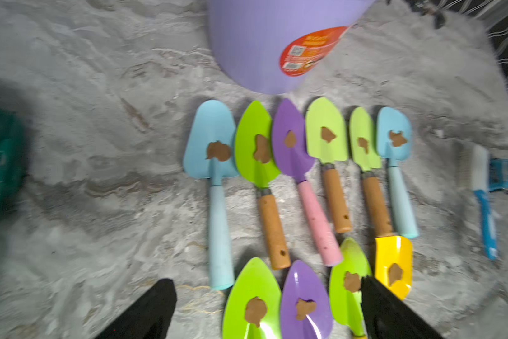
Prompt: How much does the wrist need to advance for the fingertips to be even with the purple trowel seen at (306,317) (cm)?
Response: The purple trowel seen at (306,317) lies ahead of the gripper tips, along the gripper axis, by 9.2 cm.

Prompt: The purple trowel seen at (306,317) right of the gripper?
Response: yes

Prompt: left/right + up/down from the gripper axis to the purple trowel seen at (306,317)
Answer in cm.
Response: To line the gripper up with the purple trowel seen at (306,317) in its own frame, it should move 4.5 cm right and 17.6 cm down.

